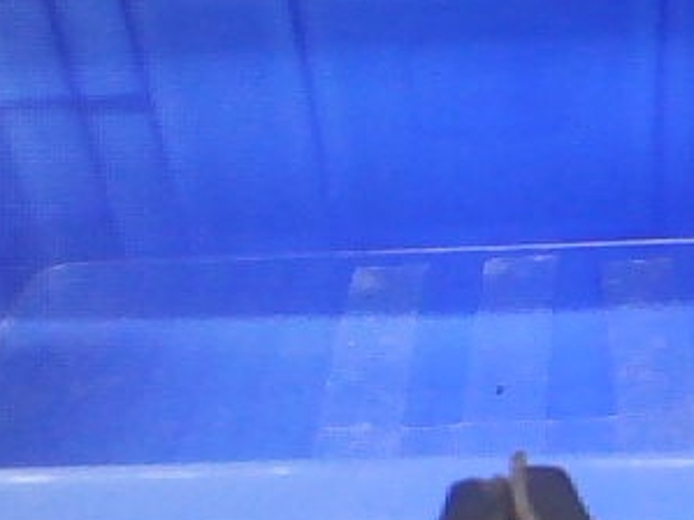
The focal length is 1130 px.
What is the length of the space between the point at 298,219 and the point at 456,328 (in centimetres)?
8.6

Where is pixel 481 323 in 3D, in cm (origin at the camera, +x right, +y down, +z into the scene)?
(5.0, 2.4, 42.2)

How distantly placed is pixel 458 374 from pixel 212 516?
0.254m

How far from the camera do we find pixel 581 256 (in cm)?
44.3

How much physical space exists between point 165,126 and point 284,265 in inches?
2.82

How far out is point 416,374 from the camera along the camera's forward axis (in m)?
0.404

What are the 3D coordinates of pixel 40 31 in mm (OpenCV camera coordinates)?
(-111, -84, 441)

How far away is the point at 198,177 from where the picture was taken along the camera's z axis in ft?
1.520

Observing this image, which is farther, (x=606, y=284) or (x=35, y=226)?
(x=35, y=226)

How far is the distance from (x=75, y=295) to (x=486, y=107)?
0.595 ft

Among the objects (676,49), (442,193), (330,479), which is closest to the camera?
(330,479)

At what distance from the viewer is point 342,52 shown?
0.424m

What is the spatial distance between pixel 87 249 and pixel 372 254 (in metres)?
0.118

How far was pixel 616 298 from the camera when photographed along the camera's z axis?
419 millimetres

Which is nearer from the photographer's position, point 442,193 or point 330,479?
point 330,479

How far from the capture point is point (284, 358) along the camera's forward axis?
424mm

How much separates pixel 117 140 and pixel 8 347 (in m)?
0.088

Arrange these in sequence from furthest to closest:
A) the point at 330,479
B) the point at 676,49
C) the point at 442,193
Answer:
the point at 442,193, the point at 676,49, the point at 330,479

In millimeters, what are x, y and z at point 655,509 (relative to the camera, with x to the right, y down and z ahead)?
(39, 32, 142)

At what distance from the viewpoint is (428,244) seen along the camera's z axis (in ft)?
1.516

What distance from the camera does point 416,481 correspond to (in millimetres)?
152

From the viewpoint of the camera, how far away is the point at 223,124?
448 mm
